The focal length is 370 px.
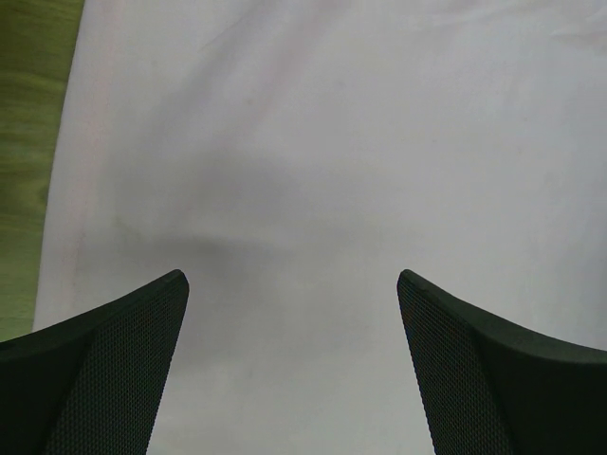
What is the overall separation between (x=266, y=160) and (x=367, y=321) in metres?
0.124

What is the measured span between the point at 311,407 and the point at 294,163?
15.8 cm

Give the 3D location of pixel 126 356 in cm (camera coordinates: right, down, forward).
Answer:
(-4.9, 3.4, 10.0)

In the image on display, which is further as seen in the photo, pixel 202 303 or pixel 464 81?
pixel 464 81

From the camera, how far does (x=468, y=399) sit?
0.085 m

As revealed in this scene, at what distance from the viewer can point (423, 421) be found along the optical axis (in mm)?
274

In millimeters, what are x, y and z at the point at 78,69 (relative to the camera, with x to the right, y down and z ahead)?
(-112, -80, 180)

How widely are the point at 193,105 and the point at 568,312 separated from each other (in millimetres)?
331

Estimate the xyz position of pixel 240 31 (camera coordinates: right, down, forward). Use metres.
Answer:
(-0.036, -0.110, 0.202)

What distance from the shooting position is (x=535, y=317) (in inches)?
11.70

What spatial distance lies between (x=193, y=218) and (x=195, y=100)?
0.208 ft

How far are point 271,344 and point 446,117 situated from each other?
7.40 inches

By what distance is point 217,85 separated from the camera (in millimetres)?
201

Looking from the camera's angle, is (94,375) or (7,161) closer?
(94,375)

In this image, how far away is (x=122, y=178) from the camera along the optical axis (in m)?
0.192

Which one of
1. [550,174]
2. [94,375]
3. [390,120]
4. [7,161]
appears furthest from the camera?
[550,174]

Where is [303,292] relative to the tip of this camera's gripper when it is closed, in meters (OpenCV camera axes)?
(0.005, 0.019, 0.082)

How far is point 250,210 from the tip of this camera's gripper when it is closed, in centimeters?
7.7

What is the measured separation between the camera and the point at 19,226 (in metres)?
0.180

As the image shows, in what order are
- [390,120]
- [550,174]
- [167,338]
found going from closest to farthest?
[167,338]
[390,120]
[550,174]

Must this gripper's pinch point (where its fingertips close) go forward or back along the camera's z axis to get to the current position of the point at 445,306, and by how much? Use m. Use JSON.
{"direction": "back", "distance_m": 0.047}

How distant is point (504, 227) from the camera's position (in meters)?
0.276

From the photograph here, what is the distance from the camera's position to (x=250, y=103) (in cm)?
20.8

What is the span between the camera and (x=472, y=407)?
0.273ft

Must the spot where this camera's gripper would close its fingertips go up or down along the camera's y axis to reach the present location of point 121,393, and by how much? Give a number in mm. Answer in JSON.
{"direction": "down", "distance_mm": 24}

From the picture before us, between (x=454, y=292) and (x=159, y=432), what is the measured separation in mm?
213
